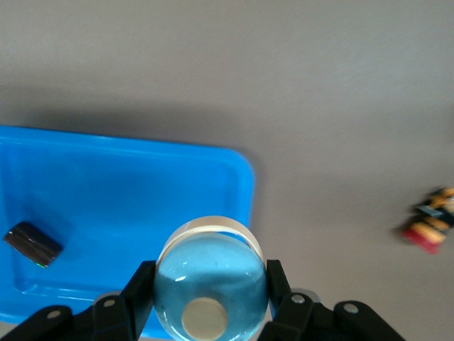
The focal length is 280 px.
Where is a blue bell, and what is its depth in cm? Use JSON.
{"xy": [211, 284], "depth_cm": 12.2}
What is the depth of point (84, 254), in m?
0.367
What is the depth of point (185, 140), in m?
0.322
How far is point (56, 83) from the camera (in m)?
0.308
